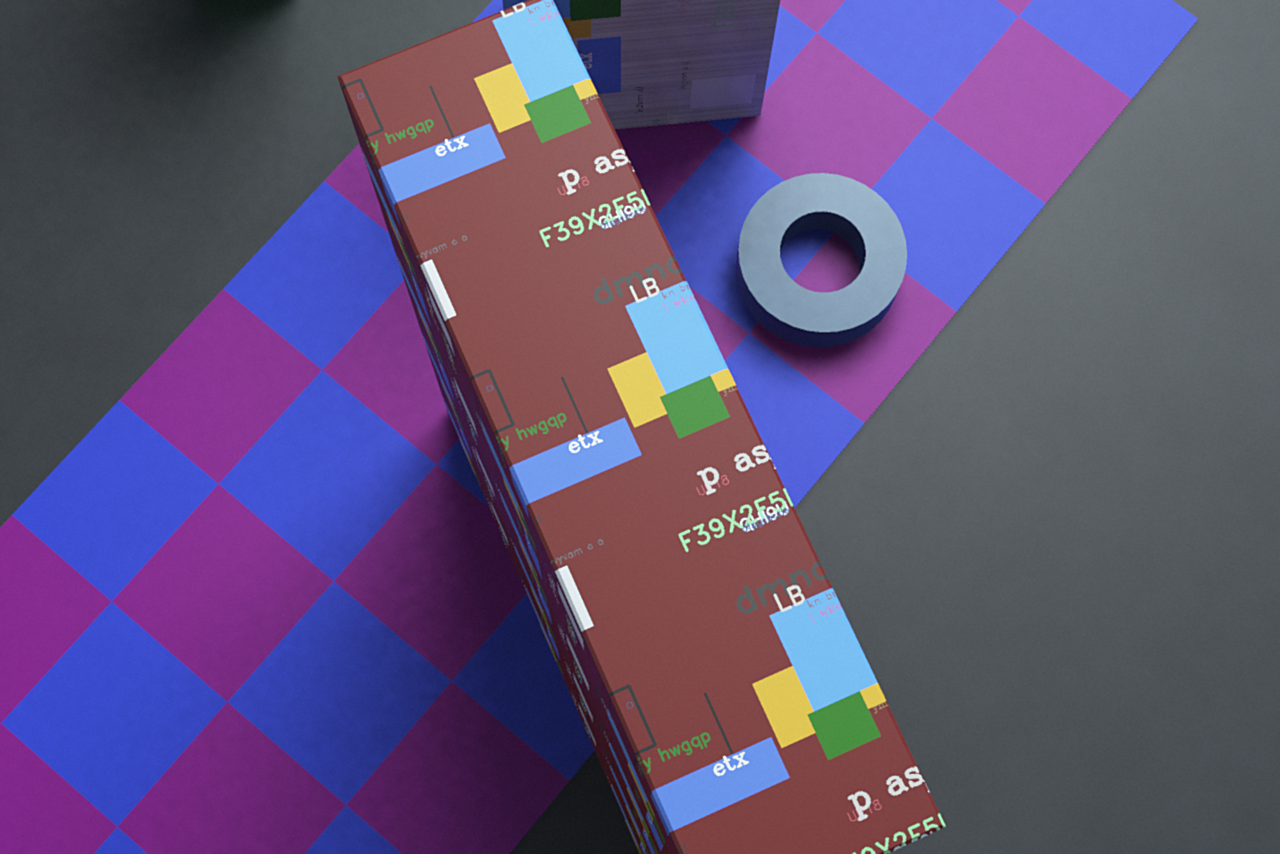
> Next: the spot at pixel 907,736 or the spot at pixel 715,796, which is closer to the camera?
the spot at pixel 715,796
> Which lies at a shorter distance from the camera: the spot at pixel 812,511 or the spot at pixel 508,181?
the spot at pixel 508,181
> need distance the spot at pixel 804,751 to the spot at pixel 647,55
around 350mm
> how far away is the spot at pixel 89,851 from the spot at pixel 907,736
around 291mm
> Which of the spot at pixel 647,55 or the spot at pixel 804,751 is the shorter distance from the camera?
the spot at pixel 804,751
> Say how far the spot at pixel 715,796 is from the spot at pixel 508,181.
around 142mm
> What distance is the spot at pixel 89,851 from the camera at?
around 673mm
